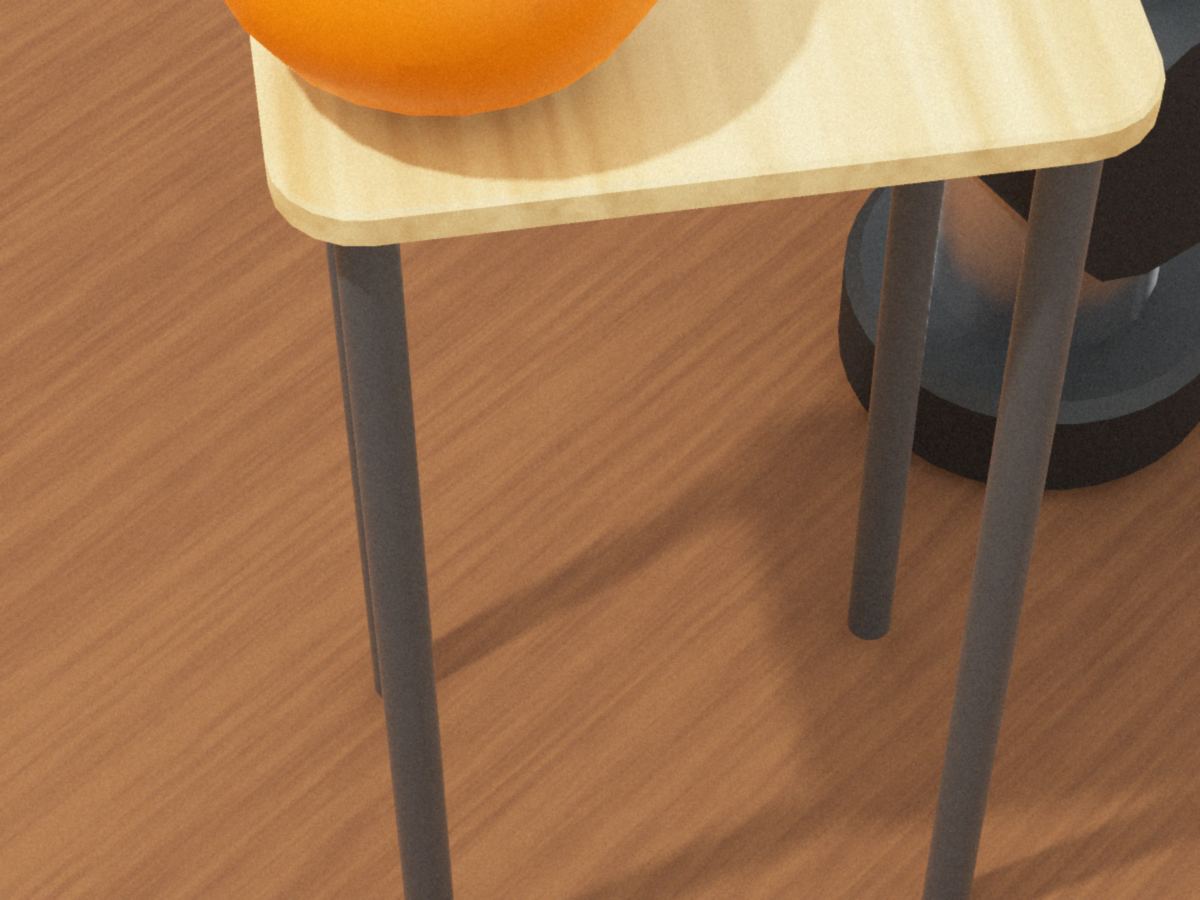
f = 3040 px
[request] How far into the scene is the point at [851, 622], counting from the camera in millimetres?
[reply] 753 millimetres.
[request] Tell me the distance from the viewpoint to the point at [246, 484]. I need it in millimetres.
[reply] 785 millimetres.
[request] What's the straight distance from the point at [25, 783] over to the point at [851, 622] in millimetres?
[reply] 205 millimetres.
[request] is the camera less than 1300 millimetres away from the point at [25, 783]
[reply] Yes.
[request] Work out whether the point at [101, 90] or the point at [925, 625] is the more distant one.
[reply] The point at [101, 90].
